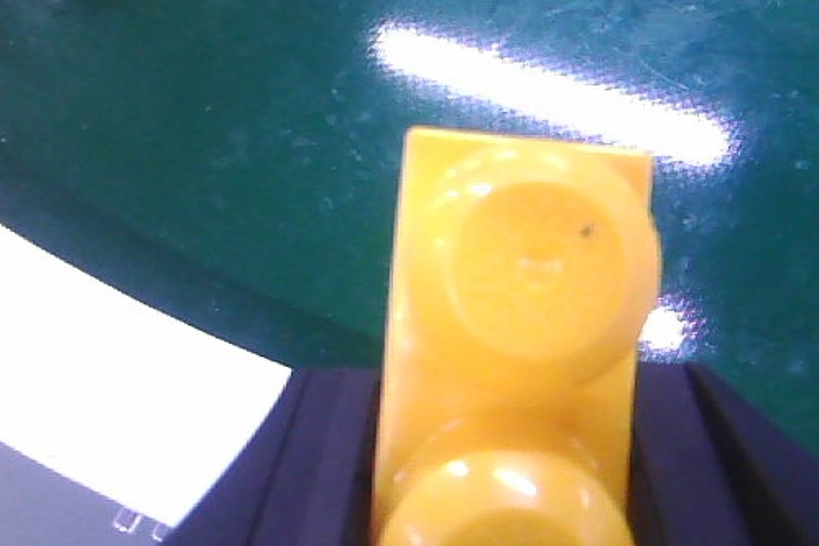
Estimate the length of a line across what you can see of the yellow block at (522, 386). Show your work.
True size ≈ 2.9 cm
Endpoints: (384, 377), (630, 394)
Size in pixels = sqrt((630 - 384)^2 + (394 - 377)^2) = 247 px
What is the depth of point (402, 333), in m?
0.09
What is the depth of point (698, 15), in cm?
42.1
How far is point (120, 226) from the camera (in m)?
0.35
